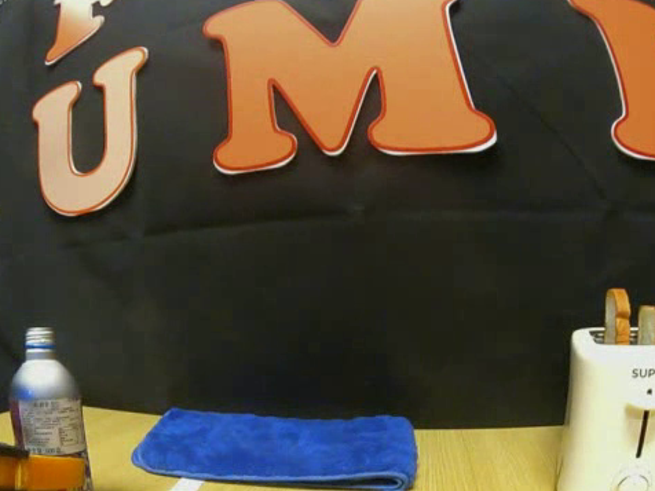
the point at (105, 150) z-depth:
65.2 cm
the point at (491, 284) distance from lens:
50.2 cm
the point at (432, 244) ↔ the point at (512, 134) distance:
18.7 cm
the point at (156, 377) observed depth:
62.5 cm
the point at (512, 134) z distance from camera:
48.8 cm
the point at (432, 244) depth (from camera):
52.0 cm
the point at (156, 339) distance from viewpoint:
62.4 cm
